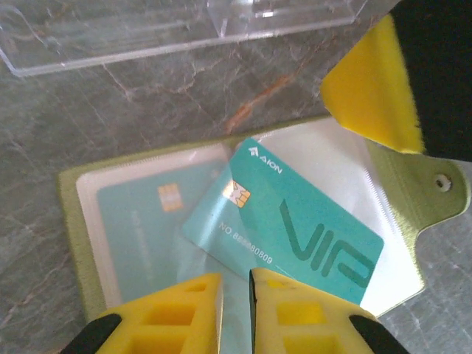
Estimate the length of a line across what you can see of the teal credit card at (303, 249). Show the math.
Real span ≈ 8.3 cm
Endpoints: (214, 184), (363, 293)
Span in the image = sqrt((363 - 214)^2 + (293 - 184)^2) = 185 px
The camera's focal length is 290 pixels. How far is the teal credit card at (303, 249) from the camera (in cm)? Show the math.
Distance from the camera = focal length * real span / span in the image = 290 * 8.3 / 185 = 13.0 cm
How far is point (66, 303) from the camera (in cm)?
11.0
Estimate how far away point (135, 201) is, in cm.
11.8
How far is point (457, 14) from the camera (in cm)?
5.7
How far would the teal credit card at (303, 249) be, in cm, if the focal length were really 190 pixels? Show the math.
Distance from the camera = focal length * real span / span in the image = 190 * 8.3 / 185 = 8.5 cm
